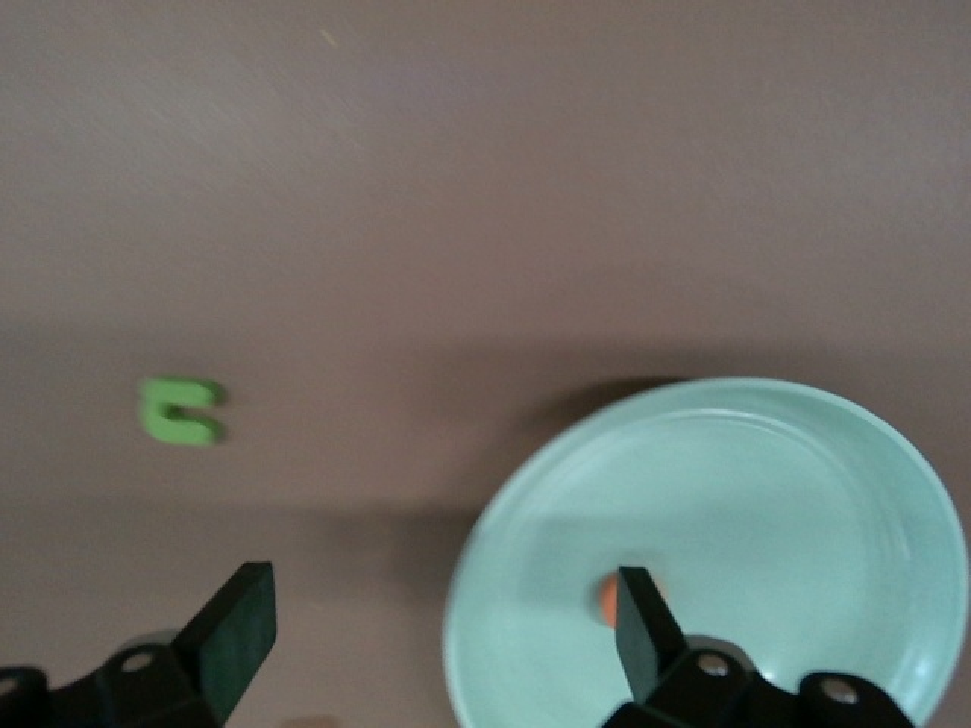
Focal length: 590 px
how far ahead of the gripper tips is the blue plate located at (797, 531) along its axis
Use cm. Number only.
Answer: 6.8
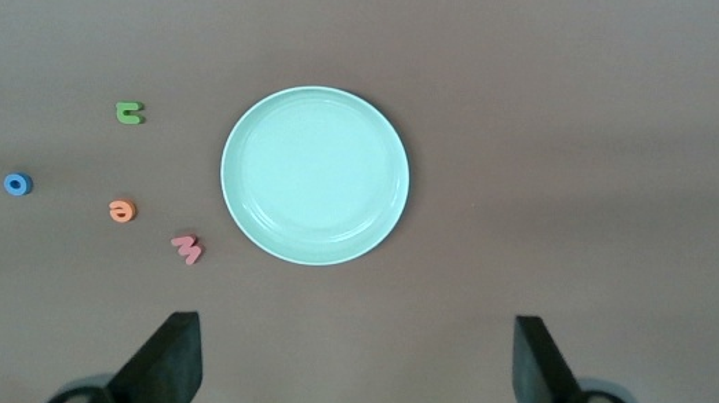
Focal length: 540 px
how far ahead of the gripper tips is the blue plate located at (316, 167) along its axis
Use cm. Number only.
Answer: 42.1
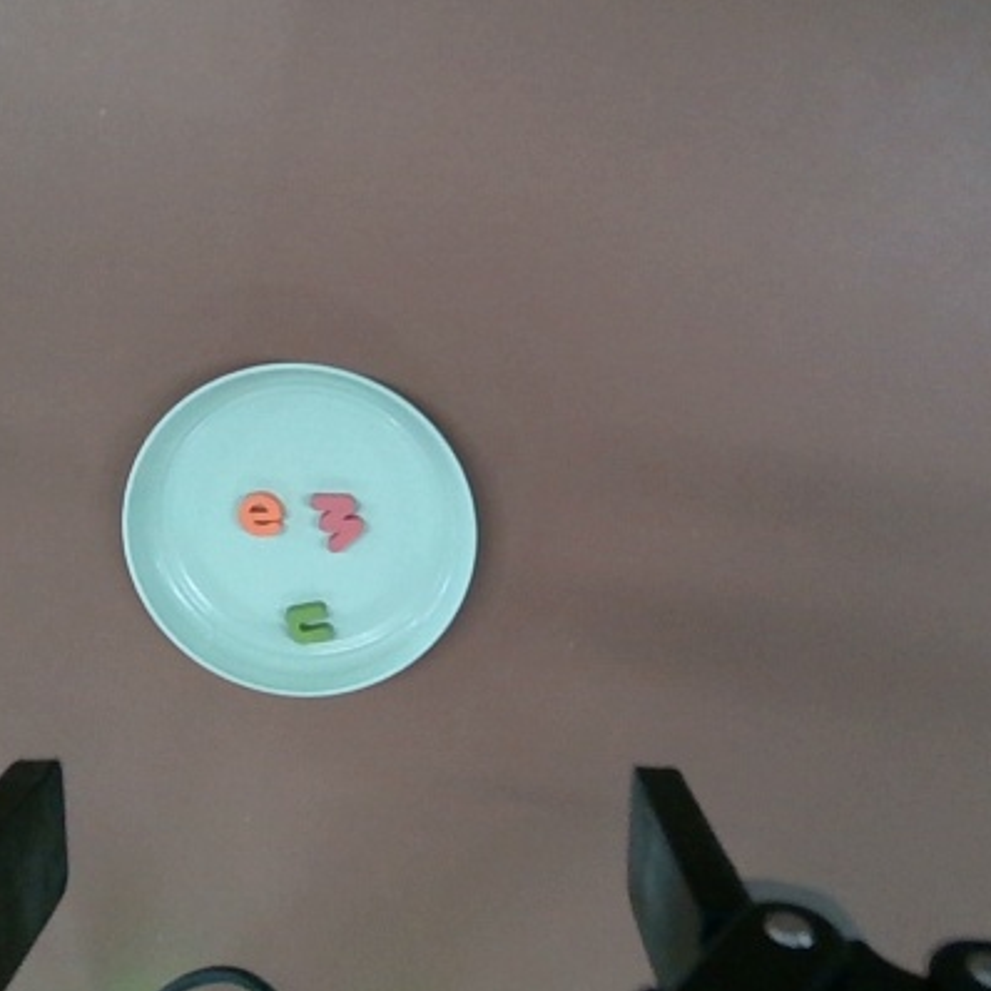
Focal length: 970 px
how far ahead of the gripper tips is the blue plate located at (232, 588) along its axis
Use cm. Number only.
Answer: 40.3
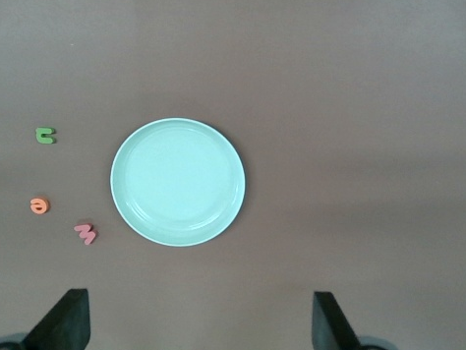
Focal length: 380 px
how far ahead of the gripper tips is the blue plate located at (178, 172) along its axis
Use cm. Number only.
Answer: 42.0
